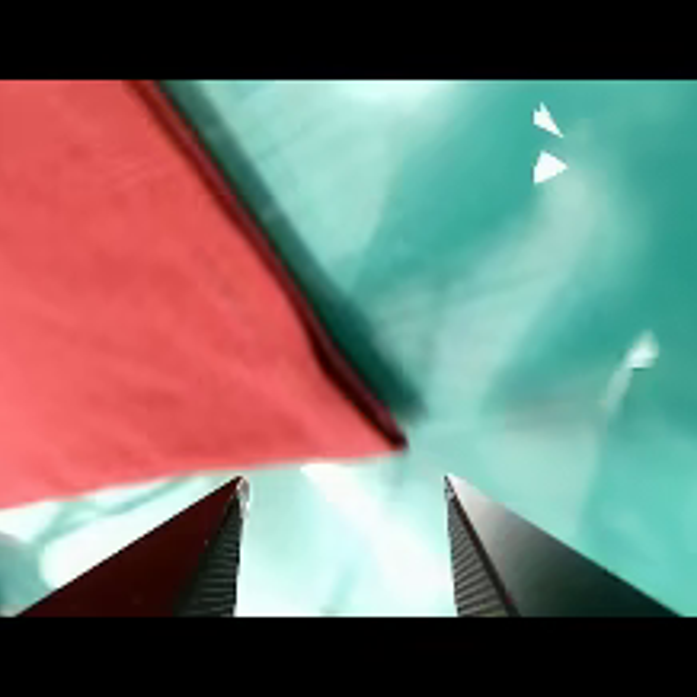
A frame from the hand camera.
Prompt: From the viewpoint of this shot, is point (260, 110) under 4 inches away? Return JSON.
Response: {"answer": false}

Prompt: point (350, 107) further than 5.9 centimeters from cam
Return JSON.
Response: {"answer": true}

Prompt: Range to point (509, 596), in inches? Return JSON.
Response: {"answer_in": 5.3}

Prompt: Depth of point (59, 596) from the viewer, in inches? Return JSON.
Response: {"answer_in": 4.1}

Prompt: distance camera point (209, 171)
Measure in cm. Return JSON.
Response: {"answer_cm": 15.3}

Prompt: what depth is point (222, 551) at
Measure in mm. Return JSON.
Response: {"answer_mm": 141}

